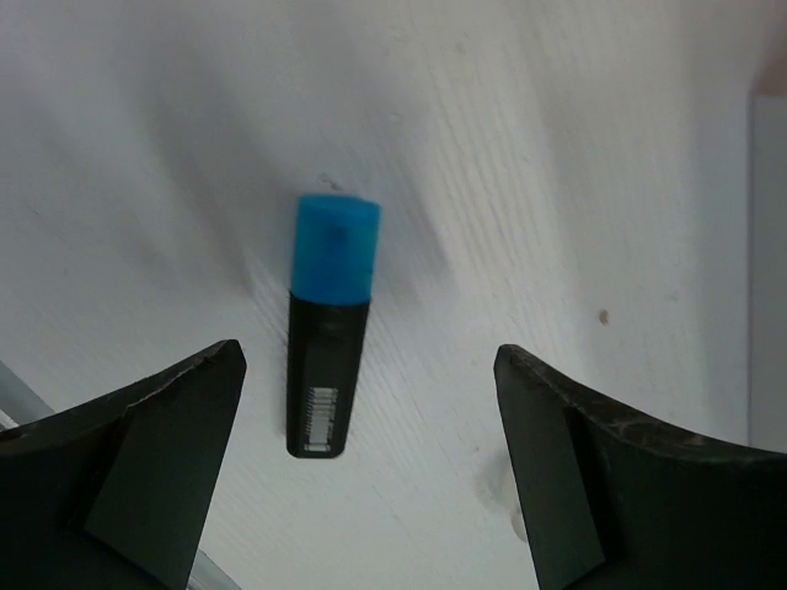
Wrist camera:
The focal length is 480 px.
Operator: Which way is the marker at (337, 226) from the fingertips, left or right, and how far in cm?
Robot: 0.9 cm left
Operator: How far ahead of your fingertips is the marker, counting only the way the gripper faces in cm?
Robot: 3.0 cm
